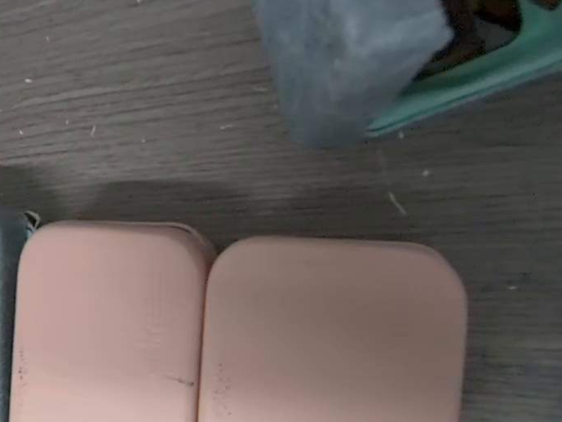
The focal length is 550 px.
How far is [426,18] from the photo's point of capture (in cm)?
10.0

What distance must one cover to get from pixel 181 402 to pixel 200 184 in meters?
0.072

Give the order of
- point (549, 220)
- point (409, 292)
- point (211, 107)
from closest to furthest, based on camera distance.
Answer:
point (409, 292)
point (549, 220)
point (211, 107)

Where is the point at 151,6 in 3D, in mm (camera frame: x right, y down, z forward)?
(-48, -69, 200)

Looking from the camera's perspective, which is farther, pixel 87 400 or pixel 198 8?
pixel 198 8

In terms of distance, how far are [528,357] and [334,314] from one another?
59mm

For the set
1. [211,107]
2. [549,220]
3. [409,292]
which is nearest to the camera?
[409,292]

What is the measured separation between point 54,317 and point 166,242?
4.7 centimetres

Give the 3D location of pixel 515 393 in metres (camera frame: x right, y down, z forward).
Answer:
(0.064, 0.049, 0.172)

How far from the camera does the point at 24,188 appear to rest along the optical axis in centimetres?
20.9

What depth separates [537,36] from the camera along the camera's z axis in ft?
0.538

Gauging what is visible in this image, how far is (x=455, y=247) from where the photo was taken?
177 millimetres

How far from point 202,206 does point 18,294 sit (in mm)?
70

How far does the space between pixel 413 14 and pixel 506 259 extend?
0.312ft

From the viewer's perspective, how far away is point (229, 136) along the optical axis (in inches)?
7.57

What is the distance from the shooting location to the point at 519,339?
0.172 metres

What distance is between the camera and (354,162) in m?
0.184

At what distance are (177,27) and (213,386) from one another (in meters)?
0.117

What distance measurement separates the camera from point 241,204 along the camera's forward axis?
0.190 meters

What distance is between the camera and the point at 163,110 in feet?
0.648

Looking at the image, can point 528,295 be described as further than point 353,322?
Yes

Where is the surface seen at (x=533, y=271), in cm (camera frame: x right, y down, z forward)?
(6.7, 1.7, 17.3)
